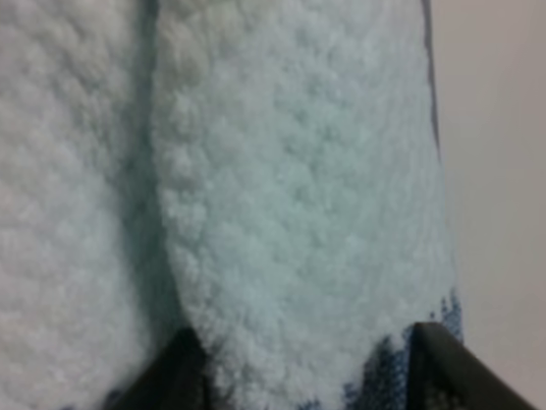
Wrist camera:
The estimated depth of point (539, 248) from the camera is 217 millimeters.
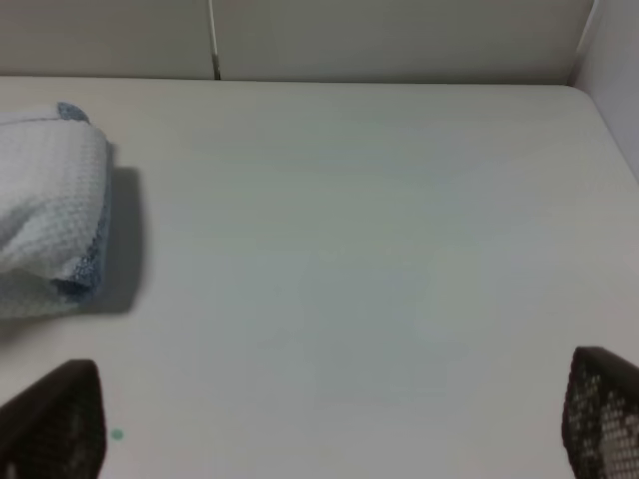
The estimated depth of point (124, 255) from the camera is 482 millimeters.
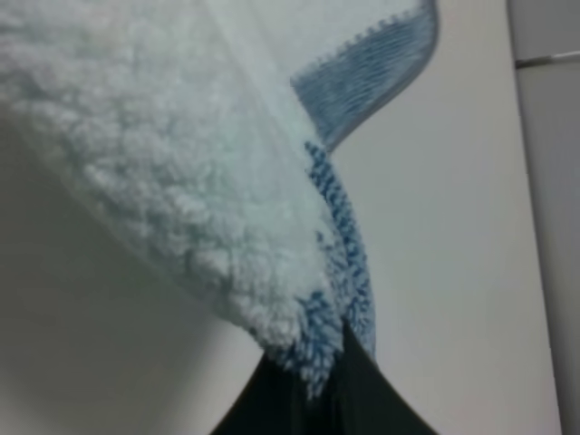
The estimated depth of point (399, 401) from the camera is 86 millimeters.
